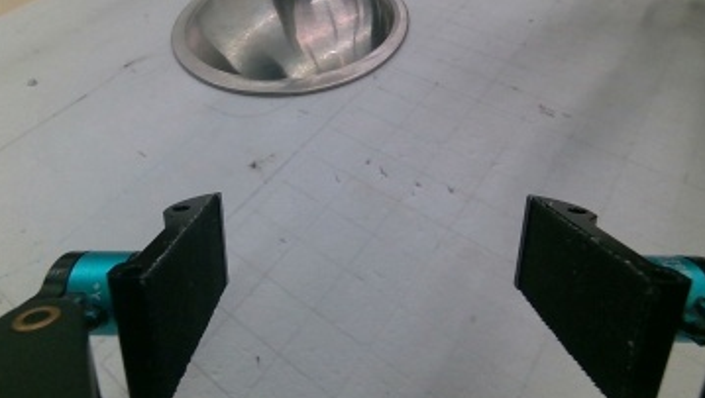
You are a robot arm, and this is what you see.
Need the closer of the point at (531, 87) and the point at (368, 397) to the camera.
The point at (368, 397).
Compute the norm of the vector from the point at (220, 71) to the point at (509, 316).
7.4 inches.
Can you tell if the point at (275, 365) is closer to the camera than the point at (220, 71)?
Yes.
